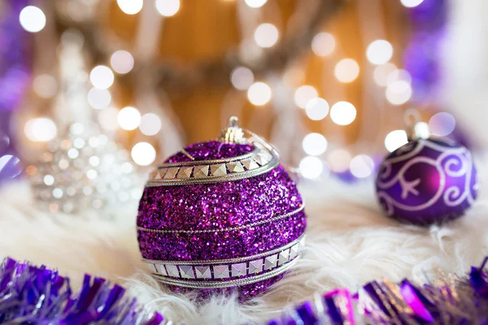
Operator: Let me check the distance from the ornament hanging loop at (411,123) to the large purple ornament at (220,217). [cm]
Robot: 15.2
Operator: Does the width of the large purple ornament at (220,217) exceed 3.9 cm? Yes or no?
Robot: yes
Operator: Jaw opening for the ornament hanging loop at (411,123), in cm?
Robot: 1.0
